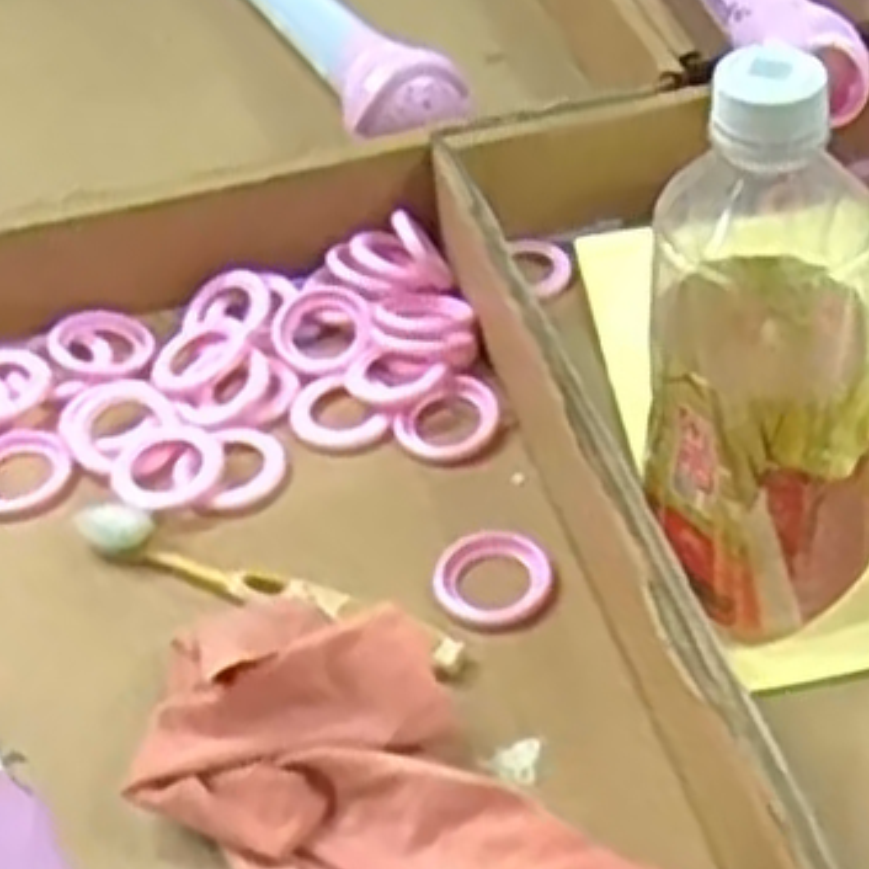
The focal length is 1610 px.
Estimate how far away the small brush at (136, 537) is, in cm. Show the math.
Edge pixels: (75, 517), (467, 656)
Real size across the view ≈ 13.1 cm
Apparent size = √((467 - 75)² + (656 - 517)²) = 416 px
Distance from the camera = focal length · real size / apparent size = 1610 · 13.1 / 416 = 50.7 cm
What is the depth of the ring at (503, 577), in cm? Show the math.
Edge pixels: (430, 580), (557, 580)
Real size across the view ≈ 4.1 cm
Apparent size = 557 - 430 = 127 px
Distance from the camera = focal length · real size / apparent size = 1610 · 4.1 / 127 = 52.0 cm
